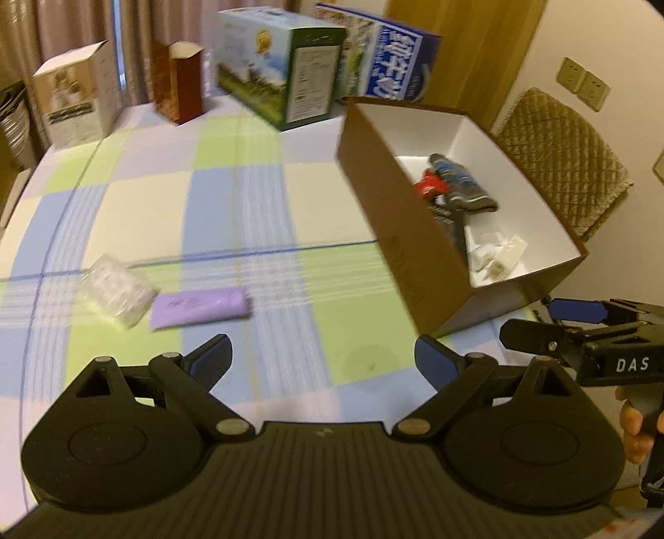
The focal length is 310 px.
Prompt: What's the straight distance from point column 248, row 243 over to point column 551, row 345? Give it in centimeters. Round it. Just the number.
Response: 33

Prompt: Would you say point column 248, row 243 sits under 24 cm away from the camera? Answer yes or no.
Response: no

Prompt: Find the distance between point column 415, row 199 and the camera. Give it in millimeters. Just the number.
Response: 301

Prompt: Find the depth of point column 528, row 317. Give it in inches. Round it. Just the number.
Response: 15

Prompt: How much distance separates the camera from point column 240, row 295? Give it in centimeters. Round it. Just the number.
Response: 30

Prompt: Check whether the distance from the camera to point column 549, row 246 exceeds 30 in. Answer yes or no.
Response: no

